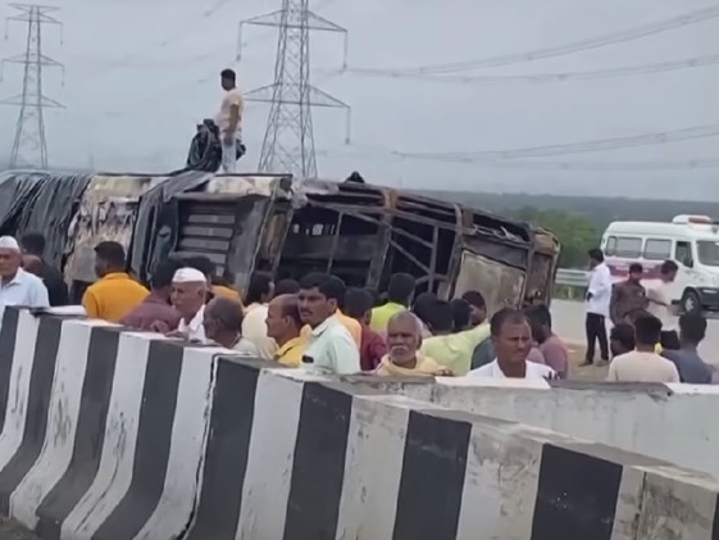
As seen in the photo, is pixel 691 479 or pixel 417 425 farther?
pixel 417 425

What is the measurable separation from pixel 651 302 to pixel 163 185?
972 centimetres

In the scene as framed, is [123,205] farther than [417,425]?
Yes

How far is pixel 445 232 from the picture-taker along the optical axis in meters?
18.5

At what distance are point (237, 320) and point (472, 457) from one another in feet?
13.9

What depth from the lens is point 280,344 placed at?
9.70m

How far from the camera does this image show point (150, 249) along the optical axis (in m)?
18.7

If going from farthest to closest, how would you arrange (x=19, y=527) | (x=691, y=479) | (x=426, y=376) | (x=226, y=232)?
(x=226, y=232) → (x=19, y=527) → (x=426, y=376) → (x=691, y=479)

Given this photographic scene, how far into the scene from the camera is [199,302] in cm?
1036

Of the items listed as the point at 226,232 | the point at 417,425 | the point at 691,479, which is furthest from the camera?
the point at 226,232

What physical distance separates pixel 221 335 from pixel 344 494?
130 inches

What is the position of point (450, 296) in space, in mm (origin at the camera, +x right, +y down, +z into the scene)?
(979, 290, 17991)

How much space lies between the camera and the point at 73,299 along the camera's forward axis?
65.1 ft

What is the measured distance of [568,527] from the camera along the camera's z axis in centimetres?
505

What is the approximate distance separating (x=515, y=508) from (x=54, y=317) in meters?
4.95

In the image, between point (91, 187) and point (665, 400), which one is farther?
point (91, 187)

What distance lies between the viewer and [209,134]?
2089cm

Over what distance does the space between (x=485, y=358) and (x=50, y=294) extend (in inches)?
175

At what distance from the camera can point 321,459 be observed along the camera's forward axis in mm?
6619

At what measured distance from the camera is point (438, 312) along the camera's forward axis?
35.5ft

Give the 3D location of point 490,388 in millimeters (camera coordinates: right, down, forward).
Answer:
(600, 542, 7686)

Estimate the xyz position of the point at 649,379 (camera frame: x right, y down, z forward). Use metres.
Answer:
(1.74, 0.65, 10.07)

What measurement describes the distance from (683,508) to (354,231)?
47.4ft
